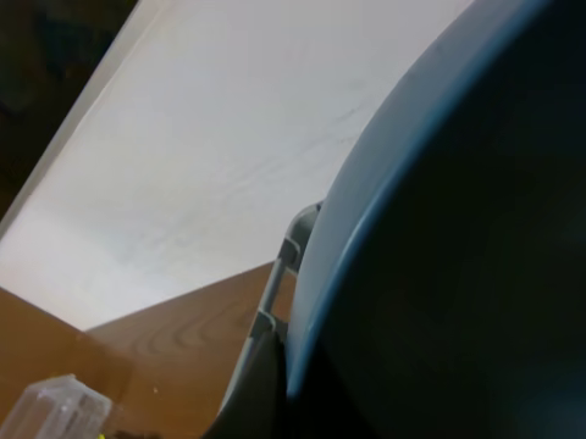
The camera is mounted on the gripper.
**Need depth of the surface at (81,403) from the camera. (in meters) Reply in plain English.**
0.709 m or so.

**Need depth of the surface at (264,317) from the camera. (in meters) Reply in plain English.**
0.402 m or so.

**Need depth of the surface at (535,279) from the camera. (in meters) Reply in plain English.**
0.123 m or so.

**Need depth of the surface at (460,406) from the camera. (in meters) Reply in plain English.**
0.137 m or so.

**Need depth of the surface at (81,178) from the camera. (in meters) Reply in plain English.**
0.627 m or so.

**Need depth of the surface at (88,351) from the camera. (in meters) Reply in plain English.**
1.094 m or so.

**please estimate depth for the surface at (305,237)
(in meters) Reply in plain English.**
Looks like 0.464 m.

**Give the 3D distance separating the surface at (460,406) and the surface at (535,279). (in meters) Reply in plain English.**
About 0.050 m.

